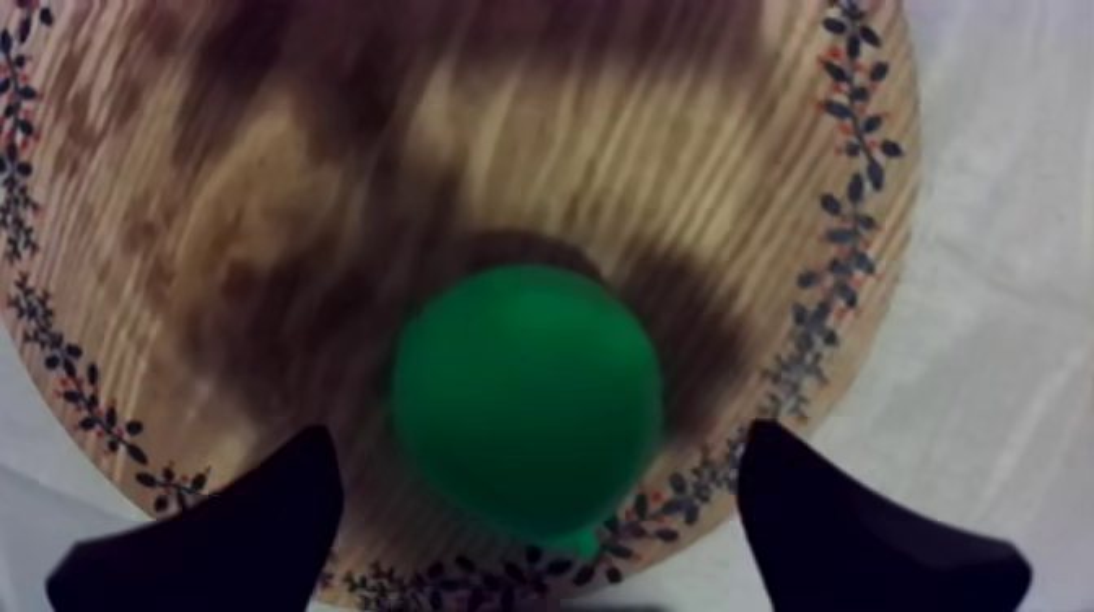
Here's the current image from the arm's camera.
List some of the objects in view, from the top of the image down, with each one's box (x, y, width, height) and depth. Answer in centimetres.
round wooden board: [0, 0, 920, 609], 16.0 cm
green balloon: [392, 265, 271, 288], 12.5 cm

